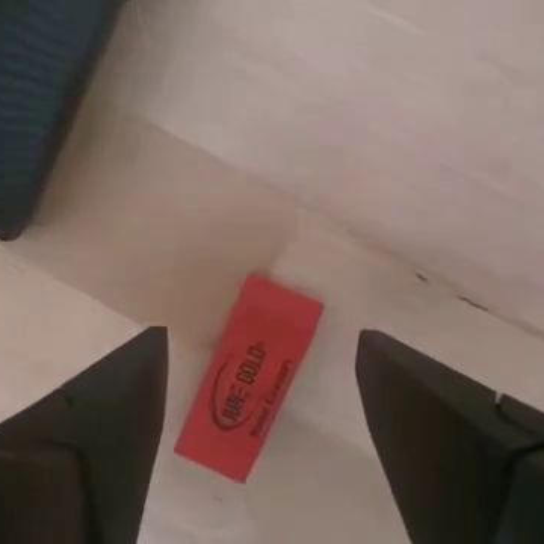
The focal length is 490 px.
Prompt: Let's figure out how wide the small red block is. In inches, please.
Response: 0.8

